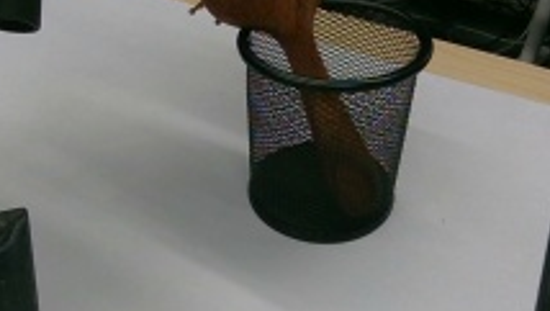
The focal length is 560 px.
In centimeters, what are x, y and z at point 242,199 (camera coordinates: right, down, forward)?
(-1.9, 2.6, 32.2)

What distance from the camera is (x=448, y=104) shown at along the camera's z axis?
40.4 centimetres

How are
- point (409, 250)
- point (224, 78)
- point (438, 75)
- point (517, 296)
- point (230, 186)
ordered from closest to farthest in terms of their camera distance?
point (517, 296), point (409, 250), point (230, 186), point (224, 78), point (438, 75)

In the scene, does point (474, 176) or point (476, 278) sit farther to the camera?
point (474, 176)

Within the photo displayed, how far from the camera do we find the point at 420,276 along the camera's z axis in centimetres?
27.9

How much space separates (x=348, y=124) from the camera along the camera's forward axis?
0.25m

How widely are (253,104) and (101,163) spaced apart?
0.13m

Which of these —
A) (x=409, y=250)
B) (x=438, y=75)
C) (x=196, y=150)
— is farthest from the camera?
(x=438, y=75)

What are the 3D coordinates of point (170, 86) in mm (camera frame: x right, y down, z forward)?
(-79, -52, 421)

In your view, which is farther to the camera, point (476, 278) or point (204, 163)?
point (204, 163)

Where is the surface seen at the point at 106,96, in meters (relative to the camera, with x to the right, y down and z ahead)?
(-0.125, -0.043, 0.410)

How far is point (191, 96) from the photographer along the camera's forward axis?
41.0 centimetres

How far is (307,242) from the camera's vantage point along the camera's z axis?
0.970 feet

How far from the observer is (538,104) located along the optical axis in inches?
15.87

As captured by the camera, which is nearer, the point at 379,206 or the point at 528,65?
the point at 379,206

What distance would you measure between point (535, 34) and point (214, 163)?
1508 mm

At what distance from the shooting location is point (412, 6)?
5.862 ft

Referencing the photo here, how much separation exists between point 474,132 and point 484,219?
3.30 inches

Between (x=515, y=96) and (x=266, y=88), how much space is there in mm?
235

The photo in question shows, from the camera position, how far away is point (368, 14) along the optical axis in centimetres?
29.3

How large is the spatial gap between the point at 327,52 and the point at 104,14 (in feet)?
0.96

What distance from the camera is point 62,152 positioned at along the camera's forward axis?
355mm

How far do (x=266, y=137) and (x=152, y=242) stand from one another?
0.09 m
